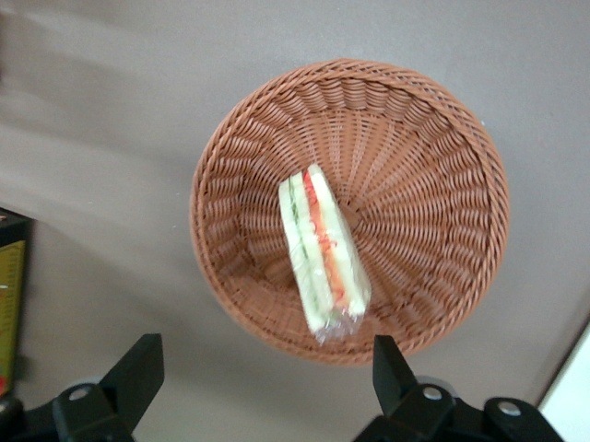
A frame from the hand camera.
Point to the basket, then give the depth in meters.
=> <433, 184>, 0.348m
